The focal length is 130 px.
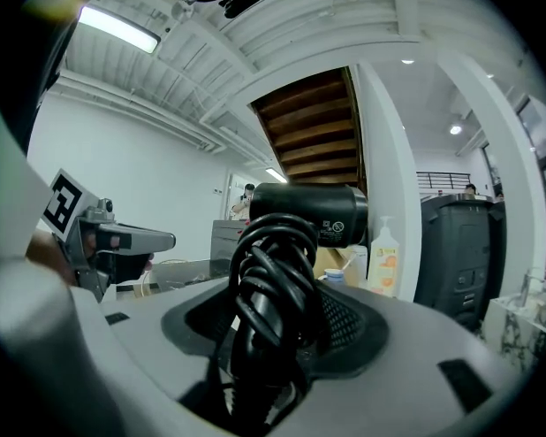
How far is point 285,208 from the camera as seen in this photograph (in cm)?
11.5

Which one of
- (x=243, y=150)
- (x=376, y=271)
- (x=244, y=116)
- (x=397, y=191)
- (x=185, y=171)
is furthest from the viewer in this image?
(x=243, y=150)

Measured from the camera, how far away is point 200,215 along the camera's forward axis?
7.705ft

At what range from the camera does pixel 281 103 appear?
1375 mm

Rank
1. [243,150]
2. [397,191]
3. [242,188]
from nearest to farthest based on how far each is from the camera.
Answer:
[397,191], [243,150], [242,188]

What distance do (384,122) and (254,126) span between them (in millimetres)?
1774

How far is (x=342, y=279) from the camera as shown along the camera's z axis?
0.438 metres

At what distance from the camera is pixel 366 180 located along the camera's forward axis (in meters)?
2.038

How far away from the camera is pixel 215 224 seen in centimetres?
122.3

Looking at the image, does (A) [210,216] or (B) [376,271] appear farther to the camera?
(A) [210,216]

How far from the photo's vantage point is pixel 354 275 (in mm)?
595

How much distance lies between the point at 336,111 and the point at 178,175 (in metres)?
2.562

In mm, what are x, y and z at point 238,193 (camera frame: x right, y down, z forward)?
(-806, -595, 3080)

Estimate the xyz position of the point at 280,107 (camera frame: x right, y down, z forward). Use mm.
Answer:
(93, -1466, 1457)

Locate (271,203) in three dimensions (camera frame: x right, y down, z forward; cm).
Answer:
(-0.1, -1.3, 11.8)

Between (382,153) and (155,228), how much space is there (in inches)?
115.70

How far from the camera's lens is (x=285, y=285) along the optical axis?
0.067 m

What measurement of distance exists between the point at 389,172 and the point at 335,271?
866mm

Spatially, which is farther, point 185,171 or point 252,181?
point 252,181

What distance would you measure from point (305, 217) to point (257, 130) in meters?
2.300

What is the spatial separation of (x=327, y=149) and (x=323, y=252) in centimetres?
169.7

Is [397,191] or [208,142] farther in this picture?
[208,142]

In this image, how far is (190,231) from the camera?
2184 millimetres
